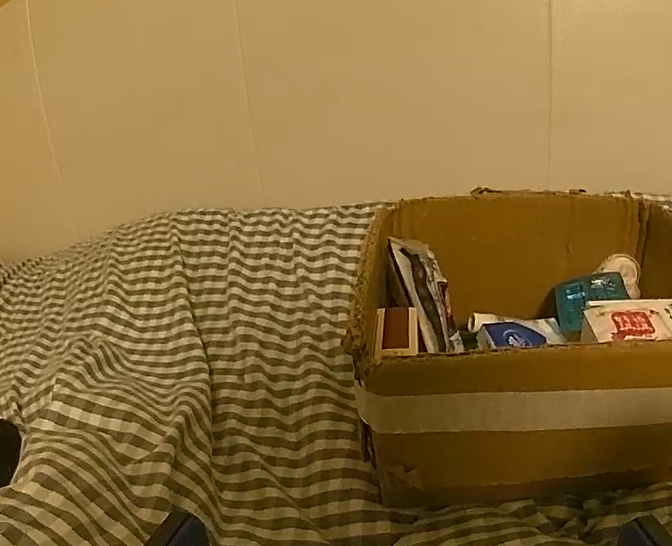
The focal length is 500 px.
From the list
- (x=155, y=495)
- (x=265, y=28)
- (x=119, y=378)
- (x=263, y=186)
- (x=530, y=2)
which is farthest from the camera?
(x=263, y=186)

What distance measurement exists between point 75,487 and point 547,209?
1.406ft

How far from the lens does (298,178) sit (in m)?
0.658

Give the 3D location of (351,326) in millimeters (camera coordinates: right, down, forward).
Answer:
(9, 30, 275)

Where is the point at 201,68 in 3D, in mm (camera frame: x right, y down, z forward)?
(-187, -281, 617)

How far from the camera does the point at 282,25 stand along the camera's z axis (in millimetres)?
573

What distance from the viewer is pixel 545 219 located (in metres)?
0.424

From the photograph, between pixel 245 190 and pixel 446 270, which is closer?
pixel 446 270

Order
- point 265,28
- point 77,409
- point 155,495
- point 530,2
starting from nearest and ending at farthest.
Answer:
1. point 155,495
2. point 77,409
3. point 530,2
4. point 265,28

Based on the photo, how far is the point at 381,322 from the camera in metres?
0.332

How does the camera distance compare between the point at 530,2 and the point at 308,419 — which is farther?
the point at 530,2

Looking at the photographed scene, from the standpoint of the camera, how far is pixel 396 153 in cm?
61.4

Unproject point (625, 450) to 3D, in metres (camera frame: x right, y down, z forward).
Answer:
(0.181, 0.107, 0.259)

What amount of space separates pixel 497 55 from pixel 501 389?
44.9cm

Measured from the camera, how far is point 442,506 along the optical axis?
0.984 feet

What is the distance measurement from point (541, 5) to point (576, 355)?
464 mm

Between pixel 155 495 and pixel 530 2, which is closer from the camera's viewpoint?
pixel 155 495

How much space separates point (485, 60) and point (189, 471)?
529mm

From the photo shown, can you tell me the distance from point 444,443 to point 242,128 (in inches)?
20.22

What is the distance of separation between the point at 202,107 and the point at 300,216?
0.216m

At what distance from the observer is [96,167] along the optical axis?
2.345 feet

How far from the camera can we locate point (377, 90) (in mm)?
588

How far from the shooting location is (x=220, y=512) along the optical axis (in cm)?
32.5
